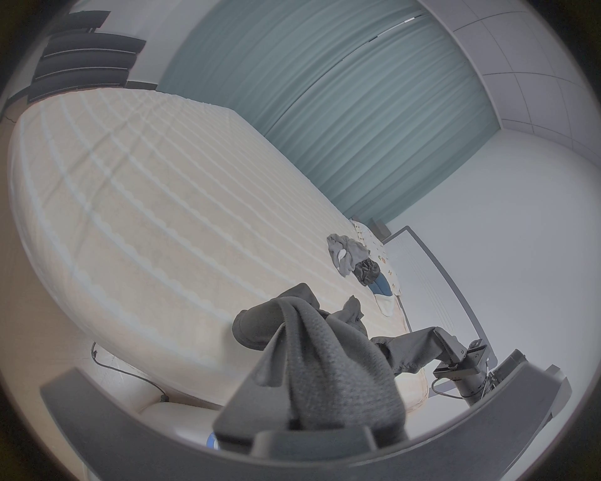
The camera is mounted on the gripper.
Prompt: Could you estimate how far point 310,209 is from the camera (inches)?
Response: 33.9 in

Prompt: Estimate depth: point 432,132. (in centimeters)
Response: 121.3 cm

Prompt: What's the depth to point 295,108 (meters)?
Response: 1.273 m

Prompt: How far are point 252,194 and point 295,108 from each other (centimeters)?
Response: 133.5 cm

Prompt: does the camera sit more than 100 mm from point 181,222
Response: Yes

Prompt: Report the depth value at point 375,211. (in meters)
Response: 1.789 m

